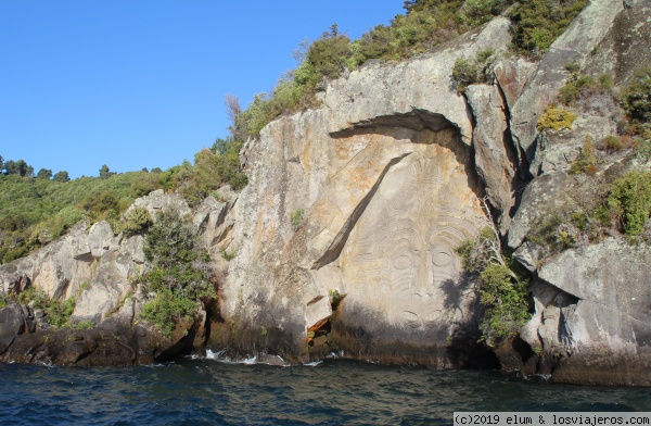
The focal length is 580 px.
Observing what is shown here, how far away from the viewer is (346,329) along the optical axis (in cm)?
2247

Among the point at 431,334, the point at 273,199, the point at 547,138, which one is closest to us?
the point at 547,138

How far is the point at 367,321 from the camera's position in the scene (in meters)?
22.2

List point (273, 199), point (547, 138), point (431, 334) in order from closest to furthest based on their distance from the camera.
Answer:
point (547, 138) < point (431, 334) < point (273, 199)

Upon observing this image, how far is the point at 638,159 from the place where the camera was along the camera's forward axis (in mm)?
16156

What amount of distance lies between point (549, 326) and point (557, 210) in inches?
127

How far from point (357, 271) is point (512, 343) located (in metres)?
7.67

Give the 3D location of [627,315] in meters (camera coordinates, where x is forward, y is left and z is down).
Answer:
(14.47, -7.59, 2.57)

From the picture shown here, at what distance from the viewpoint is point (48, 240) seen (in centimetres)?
2759

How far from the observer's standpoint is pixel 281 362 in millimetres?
21281

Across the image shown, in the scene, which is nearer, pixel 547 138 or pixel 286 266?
pixel 547 138

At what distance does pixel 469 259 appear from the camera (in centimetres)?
1827

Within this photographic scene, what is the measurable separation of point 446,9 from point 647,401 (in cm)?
1891

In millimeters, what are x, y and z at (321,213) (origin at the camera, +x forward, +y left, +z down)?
(23094, 152, 22)

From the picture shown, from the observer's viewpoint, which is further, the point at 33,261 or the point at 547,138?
the point at 33,261

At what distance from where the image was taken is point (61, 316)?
24547 millimetres

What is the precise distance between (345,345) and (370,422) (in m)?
8.24

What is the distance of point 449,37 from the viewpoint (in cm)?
2375

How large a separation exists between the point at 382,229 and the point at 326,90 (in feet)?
21.2

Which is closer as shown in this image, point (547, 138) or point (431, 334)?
point (547, 138)

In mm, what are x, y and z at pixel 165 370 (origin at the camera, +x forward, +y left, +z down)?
(20656, 5737, 5621)

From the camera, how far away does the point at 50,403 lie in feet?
53.6

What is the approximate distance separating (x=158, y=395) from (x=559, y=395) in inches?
439
